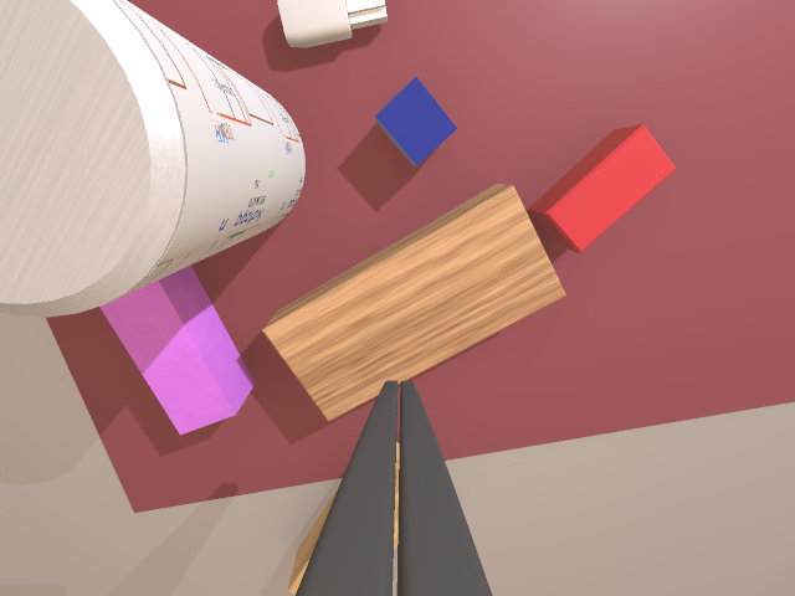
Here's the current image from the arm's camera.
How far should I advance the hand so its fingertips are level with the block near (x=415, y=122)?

Around 80 mm

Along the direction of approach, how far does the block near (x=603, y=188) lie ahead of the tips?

Around 79 mm

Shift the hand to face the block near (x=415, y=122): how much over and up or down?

5 mm to the right / 71 mm up

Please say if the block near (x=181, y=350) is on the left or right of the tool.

Left

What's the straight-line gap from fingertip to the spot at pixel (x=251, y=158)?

Around 73 mm

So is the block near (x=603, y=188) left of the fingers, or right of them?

Right

